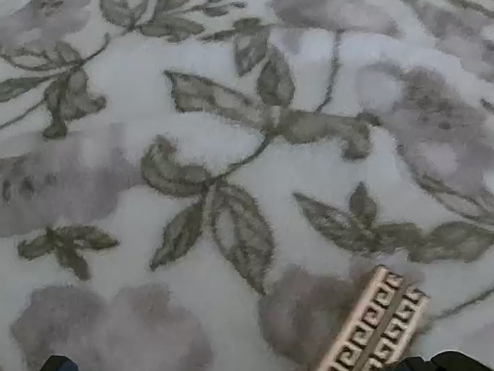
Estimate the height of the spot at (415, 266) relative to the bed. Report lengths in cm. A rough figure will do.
Its height is 0 cm.

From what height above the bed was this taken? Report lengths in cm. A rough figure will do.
The camera is at 13 cm.

